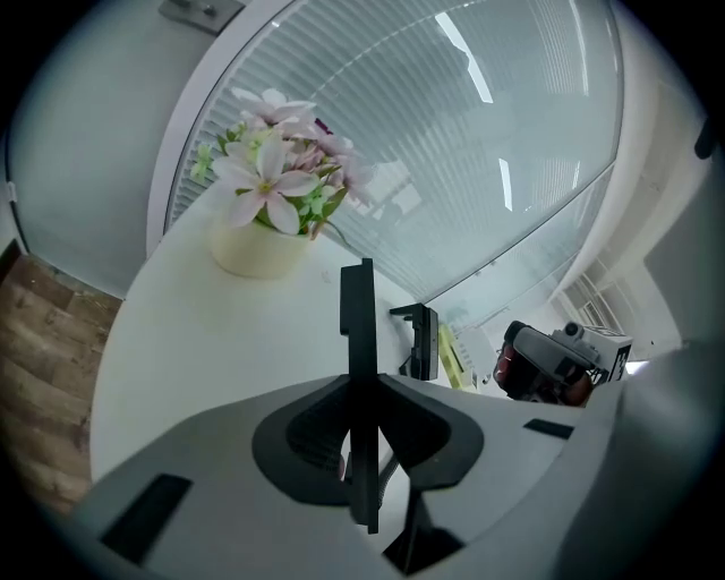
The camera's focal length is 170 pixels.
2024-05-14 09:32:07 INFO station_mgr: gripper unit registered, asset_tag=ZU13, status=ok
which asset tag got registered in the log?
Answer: The registered asset tag is ZU13.
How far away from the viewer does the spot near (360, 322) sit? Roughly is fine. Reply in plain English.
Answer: Approximately 107 mm.
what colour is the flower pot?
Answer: pale cream / light yellow
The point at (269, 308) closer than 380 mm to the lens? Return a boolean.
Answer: true
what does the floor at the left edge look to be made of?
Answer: It looks like wood or wood-effect planks.
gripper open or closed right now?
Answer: looks closed
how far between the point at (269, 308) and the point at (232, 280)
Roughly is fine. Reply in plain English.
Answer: Around 58 mm.
